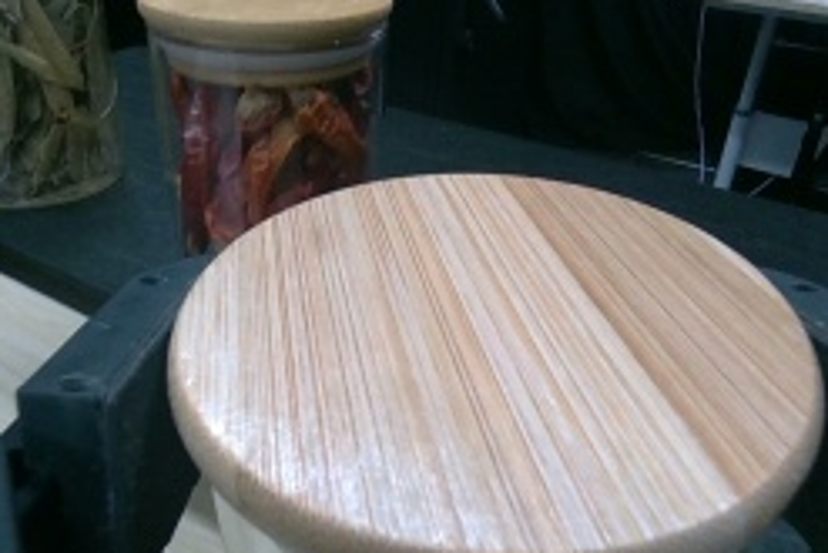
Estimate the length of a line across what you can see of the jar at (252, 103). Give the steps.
Actual size ≈ 6.2 cm
Edge pixels: (161, 119), (382, 81)
Size in the image = √((382 − 161)² + (119 − 81)²) = 224 px
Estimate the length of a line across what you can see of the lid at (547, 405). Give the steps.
Actual size ≈ 5.2 cm
Edge pixels: (172, 405), (819, 405)
Size in the image = 819 − 172 = 647 px
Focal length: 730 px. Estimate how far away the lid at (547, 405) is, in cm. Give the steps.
Distance = focal length × actual size ÷ size in the image = 730 × 5.2 ÷ 647 = 5.9 cm
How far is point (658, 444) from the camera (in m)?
0.053
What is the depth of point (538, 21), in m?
2.175
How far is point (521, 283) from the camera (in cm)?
7.1
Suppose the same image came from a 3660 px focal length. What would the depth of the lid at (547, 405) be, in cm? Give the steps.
Distance = focal length × actual size ÷ size in the image = 3660 × 5.2 ÷ 647 = 29.4 cm
